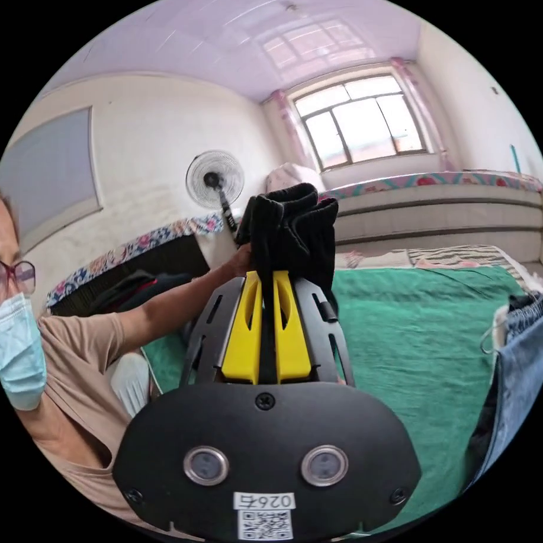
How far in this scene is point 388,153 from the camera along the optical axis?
2722 mm

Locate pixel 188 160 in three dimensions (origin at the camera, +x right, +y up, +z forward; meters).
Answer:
(-1.210, 1.611, 1.944)

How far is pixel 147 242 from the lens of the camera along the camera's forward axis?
147.7 centimetres

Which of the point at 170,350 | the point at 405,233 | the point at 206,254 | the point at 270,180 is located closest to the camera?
the point at 170,350

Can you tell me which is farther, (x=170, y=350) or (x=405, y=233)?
(x=405, y=233)

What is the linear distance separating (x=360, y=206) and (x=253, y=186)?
223.8 centimetres

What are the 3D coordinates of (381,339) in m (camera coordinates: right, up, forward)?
(0.354, -0.216, 0.440)

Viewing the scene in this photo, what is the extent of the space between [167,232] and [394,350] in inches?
83.10

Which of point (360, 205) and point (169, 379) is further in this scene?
point (360, 205)

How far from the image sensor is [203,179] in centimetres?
151.8

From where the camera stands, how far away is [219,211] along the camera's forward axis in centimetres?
223.0

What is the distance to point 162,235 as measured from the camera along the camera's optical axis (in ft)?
5.272

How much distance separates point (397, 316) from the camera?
489 mm

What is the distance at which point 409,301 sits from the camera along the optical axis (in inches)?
20.63

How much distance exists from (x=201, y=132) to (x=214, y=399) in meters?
3.285

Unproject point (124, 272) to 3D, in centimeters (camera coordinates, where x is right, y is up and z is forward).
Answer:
(-145.5, 0.2, 127.6)

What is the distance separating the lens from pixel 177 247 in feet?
5.692

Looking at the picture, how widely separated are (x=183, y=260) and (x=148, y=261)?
0.404m

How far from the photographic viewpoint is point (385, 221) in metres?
1.385

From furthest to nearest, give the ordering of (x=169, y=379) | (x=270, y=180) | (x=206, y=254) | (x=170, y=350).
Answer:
1. (x=270, y=180)
2. (x=206, y=254)
3. (x=170, y=350)
4. (x=169, y=379)

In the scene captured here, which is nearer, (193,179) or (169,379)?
(169,379)

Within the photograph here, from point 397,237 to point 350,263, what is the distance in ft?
2.852

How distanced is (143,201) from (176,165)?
722 millimetres
